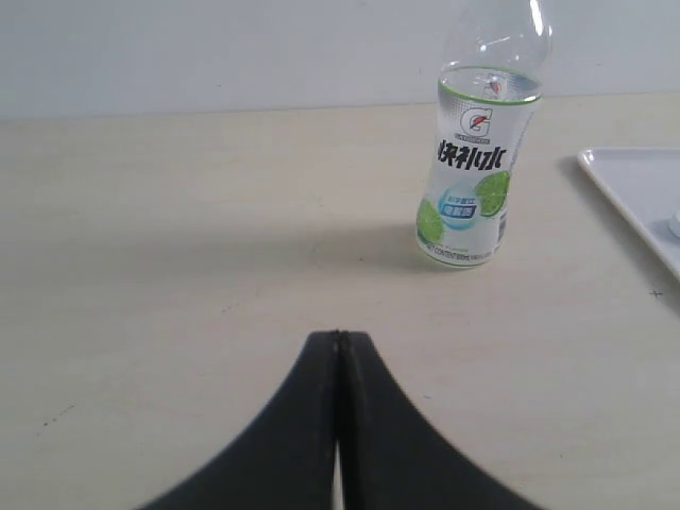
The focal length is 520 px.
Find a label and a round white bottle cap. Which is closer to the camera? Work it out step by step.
Label: pixel (463, 206), depth ≈ 38.2 cm
Round white bottle cap: pixel (674, 222), depth ≈ 46.0 cm
Depths: 38.2 < 46.0
Answer: label
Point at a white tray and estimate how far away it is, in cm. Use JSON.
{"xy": [635, 177], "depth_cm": 53.5}
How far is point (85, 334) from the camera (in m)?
0.35
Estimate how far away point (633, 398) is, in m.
0.32
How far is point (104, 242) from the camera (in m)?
0.43
